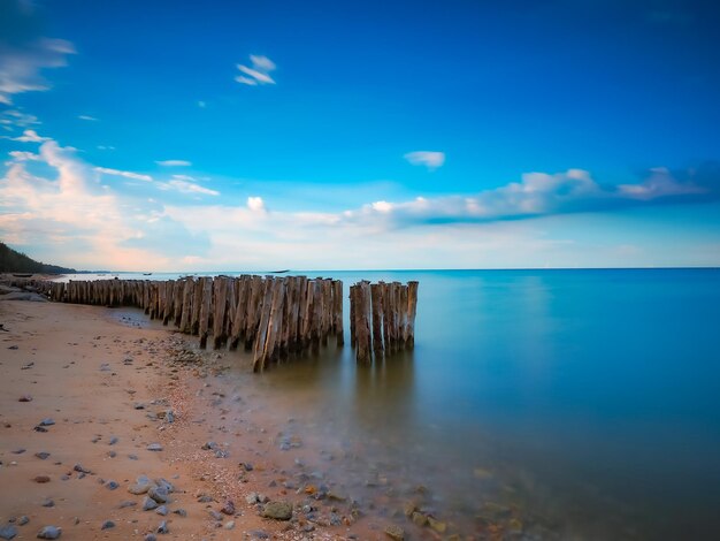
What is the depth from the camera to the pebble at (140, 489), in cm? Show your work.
Opposite edges: (128, 489), (149, 488)
Actual span parallel to the image plane ≈ 17.6 cm
Apparent span = √((149 − 128)² + (489 − 488)²) = 21 px
Focal length ≈ 430 px
Depth = focal length × actual span ÷ apparent span = 430 × 17.6 ÷ 21 = 360.4 cm
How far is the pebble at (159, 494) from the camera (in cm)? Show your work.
Opposite edges: (147, 494), (168, 494)
Actual span parallel to the image plane ≈ 17.4 cm
Apparent span = 168 − 147 = 21 px
Depth = focal length × actual span ÷ apparent span = 430 × 17.4 ÷ 21 = 356.3 cm
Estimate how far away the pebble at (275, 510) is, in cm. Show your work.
Opposite edges: (262, 508), (293, 512)
Actual span parallel to the image plane ≈ 27.1 cm
Apparent span = √((293 − 262)² + (512 − 508)²) = 31 px
Depth = focal length × actual span ÷ apparent span = 430 × 27.1 ÷ 31 = 375.9 cm
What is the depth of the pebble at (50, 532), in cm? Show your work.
Opposite edges: (37, 533), (61, 533)
Actual span parallel to the image plane ≈ 14.6 cm
Apparent span = 61 − 37 = 24 px
Depth = focal length × actual span ÷ apparent span = 430 × 14.6 ÷ 24 = 261.6 cm
